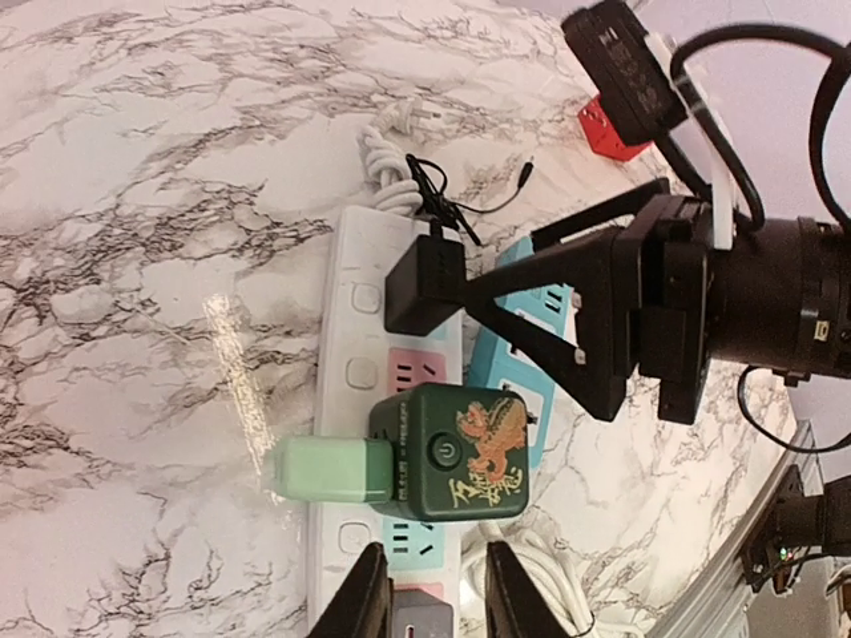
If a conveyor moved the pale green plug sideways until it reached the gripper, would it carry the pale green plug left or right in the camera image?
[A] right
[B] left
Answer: [A] right
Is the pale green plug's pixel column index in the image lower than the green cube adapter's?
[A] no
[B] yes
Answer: [B] yes
